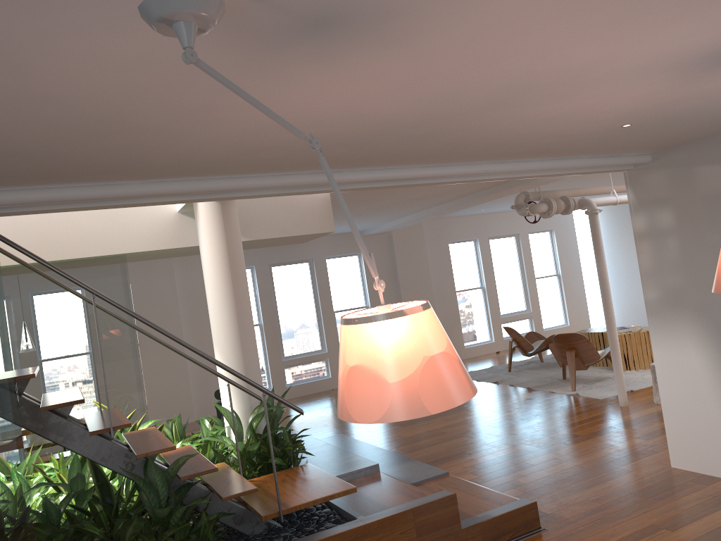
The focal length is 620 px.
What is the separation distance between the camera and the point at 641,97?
9.20 ft

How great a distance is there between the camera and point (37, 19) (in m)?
1.31

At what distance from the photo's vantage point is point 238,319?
4.74 meters

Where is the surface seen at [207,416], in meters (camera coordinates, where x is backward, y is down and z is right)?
(-10.01, 2.34, -2.46)

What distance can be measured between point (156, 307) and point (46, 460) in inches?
193

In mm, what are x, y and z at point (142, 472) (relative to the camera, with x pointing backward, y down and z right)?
(-3413, 1103, -1191)

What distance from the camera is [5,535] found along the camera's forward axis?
269 cm

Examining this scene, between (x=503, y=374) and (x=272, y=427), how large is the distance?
235 inches

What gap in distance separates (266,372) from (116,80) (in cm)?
919

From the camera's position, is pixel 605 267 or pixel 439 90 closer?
pixel 439 90

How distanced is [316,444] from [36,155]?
12.8 feet

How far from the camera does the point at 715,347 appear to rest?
14.1 ft

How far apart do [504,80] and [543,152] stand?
1725 millimetres

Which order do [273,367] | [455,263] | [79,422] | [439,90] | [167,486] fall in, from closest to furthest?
1. [439,90]
2. [167,486]
3. [79,422]
4. [273,367]
5. [455,263]

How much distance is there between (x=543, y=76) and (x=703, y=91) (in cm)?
110

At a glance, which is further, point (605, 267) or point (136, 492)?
point (605, 267)

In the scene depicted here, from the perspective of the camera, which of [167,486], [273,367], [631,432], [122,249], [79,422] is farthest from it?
[273,367]

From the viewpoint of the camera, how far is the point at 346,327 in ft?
4.90

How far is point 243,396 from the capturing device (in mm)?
4704

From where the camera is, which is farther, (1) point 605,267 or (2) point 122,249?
(1) point 605,267

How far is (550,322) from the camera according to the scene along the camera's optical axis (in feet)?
44.0

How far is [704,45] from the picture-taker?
2.18 metres

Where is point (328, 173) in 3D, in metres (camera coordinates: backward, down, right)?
(-1.45, -0.22, -0.07)
